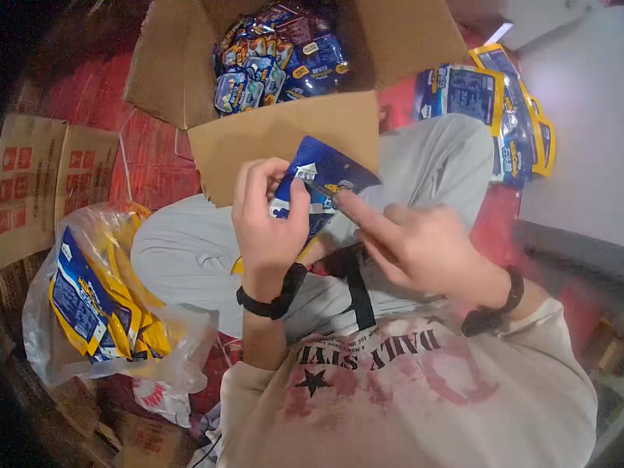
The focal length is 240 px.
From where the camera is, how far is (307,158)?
27.0cm

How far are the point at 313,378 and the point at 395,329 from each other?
138 millimetres

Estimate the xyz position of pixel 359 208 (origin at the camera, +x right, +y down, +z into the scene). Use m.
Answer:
(0.047, -0.026, 0.236)

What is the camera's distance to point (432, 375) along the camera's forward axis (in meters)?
0.214

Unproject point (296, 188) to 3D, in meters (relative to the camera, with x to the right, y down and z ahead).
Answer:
(-0.018, -0.050, 0.260)

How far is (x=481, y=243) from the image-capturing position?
0.622 meters

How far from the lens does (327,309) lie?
0.445 meters

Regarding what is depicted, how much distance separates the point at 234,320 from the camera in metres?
0.376

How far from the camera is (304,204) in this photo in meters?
0.260

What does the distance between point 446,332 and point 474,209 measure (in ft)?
0.748

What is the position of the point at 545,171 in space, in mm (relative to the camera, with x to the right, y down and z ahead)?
(640, -190, 409)

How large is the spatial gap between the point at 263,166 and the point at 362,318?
0.306 meters

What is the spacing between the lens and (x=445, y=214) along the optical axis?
0.203 m

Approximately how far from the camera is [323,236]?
475 mm

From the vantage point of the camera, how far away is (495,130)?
0.416m
